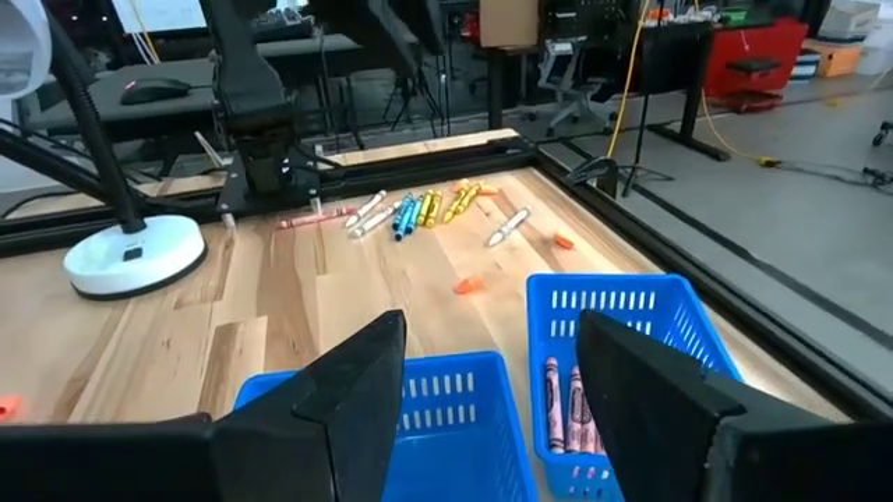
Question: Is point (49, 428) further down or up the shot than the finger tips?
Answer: Point (49, 428) is further down in the shot.

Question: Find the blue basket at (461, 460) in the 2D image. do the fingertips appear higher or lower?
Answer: The fingertips are higher in the 2D image.

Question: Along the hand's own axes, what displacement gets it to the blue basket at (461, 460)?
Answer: Move 0.7 cm to the left, 15.9 cm down and 11.4 cm forward.

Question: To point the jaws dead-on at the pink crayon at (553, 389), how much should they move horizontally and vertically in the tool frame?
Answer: The in-plane displacement from the gripper axis to the pink crayon at (553, 389) amounts to 5.4 cm to the right and 13.7 cm down.

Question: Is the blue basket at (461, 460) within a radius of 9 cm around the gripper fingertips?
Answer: no

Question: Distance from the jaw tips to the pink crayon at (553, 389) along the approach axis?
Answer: Estimated 15.3 cm.

